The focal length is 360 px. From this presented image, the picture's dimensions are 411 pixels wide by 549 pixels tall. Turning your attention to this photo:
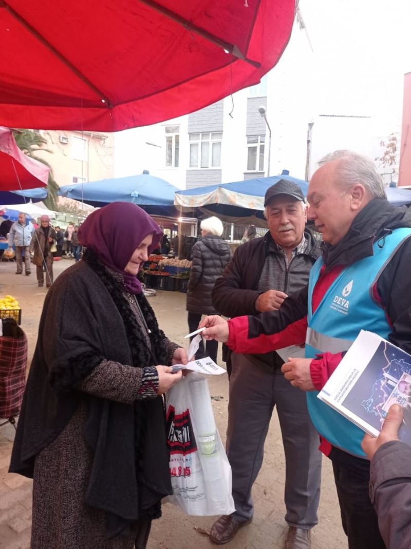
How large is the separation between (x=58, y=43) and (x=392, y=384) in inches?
93.1

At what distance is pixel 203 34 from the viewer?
5.61 ft

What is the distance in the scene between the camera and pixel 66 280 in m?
1.52

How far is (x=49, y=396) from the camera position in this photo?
5.00ft

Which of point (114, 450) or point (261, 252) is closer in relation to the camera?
point (114, 450)

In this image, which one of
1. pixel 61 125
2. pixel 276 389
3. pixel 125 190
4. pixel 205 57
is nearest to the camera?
pixel 205 57

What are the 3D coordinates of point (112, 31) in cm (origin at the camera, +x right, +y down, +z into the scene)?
(-48, -126, 187)

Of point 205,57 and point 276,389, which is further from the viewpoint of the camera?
point 276,389

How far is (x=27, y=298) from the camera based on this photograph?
918 cm

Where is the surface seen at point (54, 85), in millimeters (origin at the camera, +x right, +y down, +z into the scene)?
(-989, -1234, 2367)

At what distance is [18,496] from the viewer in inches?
101

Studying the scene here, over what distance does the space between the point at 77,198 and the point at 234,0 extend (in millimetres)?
7890

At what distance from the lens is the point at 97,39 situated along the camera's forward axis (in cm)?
196

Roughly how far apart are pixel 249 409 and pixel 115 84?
2.24 meters

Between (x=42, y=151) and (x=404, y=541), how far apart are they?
33.2 meters

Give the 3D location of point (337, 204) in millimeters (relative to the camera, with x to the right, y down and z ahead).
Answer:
(559, -297, 1536)

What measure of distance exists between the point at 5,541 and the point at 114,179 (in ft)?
29.3

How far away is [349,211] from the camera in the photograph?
1.53 metres

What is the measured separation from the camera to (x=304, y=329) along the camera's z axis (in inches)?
79.8

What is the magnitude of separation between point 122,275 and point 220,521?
1.82 meters

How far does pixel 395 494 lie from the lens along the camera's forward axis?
867 millimetres

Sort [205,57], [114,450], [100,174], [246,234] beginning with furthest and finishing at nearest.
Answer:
[100,174], [246,234], [205,57], [114,450]

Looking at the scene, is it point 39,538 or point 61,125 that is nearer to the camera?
point 39,538
